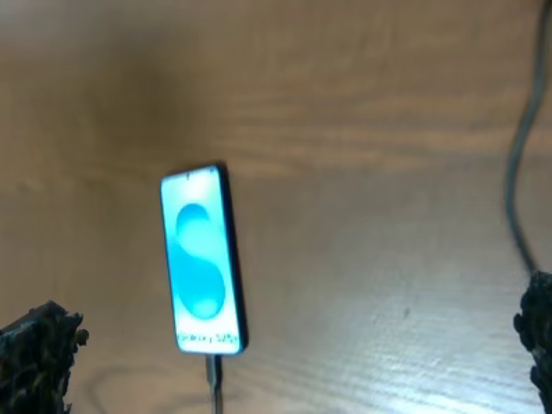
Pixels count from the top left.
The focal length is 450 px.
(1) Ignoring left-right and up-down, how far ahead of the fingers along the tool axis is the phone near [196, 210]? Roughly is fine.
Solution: roughly 11 inches
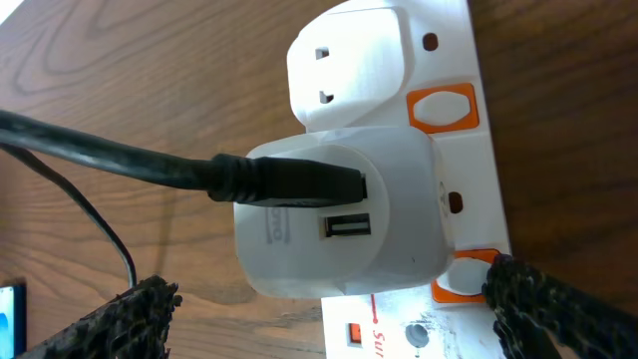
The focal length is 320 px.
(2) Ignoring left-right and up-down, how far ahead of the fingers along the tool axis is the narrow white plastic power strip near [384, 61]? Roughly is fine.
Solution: roughly 2 inches
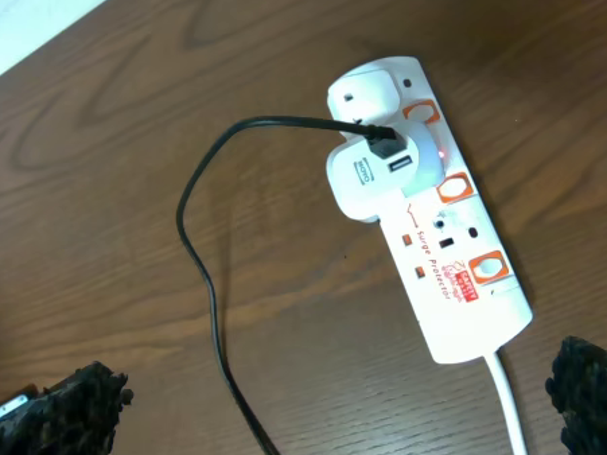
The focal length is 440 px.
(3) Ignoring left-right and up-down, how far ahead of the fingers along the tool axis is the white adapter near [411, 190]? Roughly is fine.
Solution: roughly 7 inches
